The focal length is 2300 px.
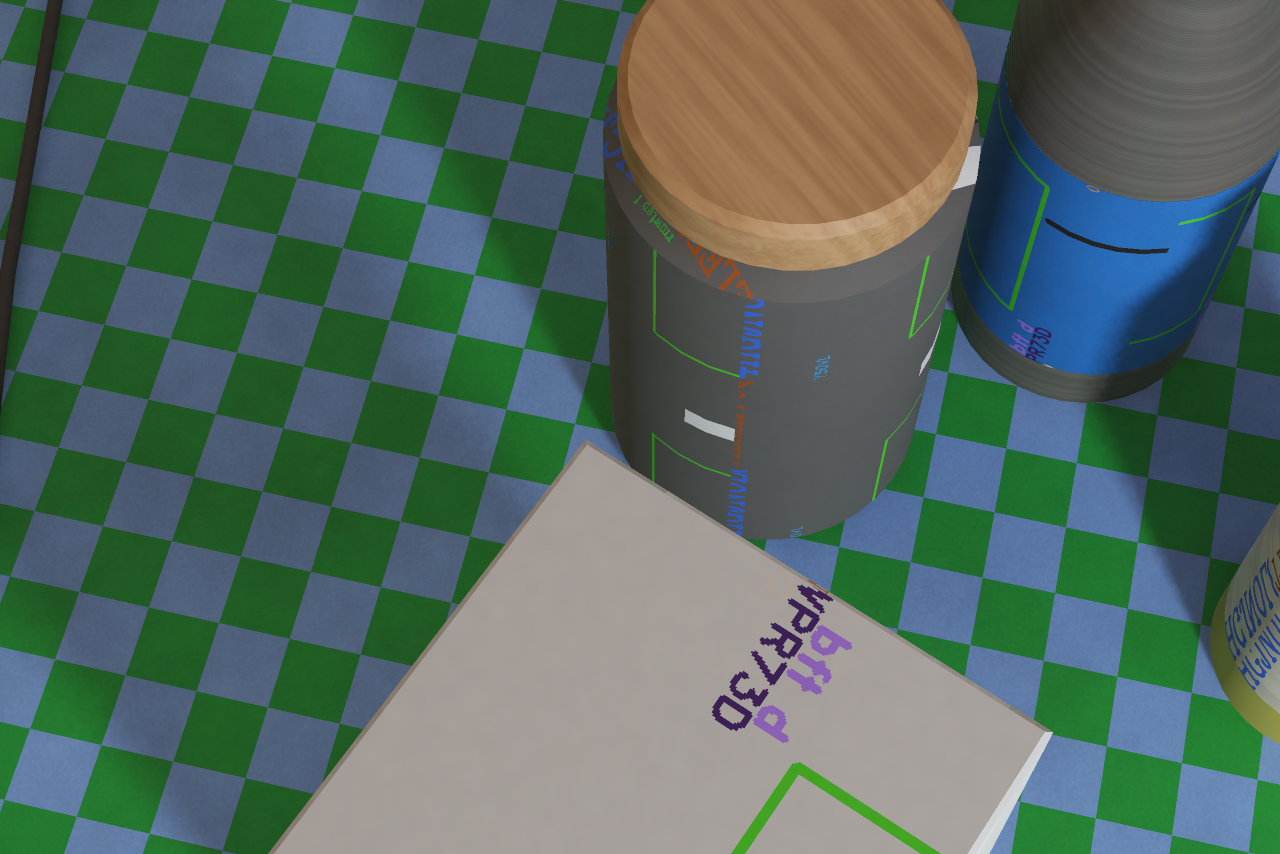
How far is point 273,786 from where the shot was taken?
500 millimetres

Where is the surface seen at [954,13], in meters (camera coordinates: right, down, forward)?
(0.080, -0.105, 0.586)

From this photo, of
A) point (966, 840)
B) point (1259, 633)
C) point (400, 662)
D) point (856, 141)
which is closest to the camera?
point (966, 840)

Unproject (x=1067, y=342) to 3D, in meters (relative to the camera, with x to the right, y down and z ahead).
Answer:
(0.095, -0.019, 0.514)

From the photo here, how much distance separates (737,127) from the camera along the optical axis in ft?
1.341

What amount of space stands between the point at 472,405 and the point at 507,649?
0.263m

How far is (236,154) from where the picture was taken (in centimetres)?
56.9

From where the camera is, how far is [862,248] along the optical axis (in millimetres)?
408

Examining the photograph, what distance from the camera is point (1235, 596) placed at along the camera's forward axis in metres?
0.492

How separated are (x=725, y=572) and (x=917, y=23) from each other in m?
0.167

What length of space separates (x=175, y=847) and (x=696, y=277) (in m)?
0.178

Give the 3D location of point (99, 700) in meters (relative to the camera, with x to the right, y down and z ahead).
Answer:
(-0.119, 0.060, 0.509)

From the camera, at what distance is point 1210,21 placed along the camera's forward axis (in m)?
0.425

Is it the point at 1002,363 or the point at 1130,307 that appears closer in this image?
the point at 1130,307

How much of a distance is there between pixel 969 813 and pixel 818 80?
7.03 inches

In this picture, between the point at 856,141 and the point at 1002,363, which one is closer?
the point at 856,141

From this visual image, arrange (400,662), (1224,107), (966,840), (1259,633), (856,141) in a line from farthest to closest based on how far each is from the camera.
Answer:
(400,662)
(1259,633)
(1224,107)
(856,141)
(966,840)

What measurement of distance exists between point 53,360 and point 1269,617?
0.283 meters

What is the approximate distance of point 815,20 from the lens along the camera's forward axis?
41.8 cm

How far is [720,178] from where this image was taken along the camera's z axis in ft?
1.326

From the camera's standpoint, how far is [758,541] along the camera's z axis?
1.720 feet

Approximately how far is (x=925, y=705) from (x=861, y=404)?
19.2 cm
